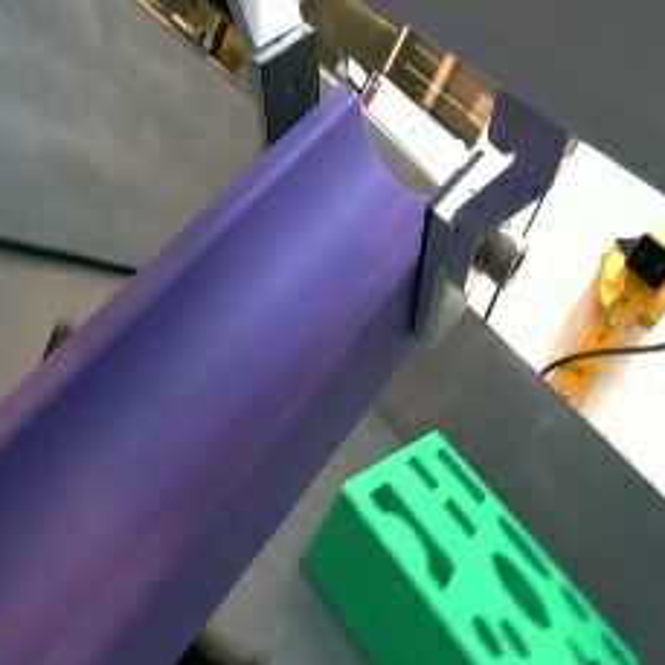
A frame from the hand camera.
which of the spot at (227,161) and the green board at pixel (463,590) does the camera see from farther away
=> The spot at (227,161) is more distant.
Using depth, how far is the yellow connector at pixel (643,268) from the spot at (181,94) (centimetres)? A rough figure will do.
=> Around 53 cm.
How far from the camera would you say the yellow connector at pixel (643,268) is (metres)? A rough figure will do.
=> Maybe 0.50 m.
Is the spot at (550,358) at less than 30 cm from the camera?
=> no
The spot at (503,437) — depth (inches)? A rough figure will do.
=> 20 in or so.
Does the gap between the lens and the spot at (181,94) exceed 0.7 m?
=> no
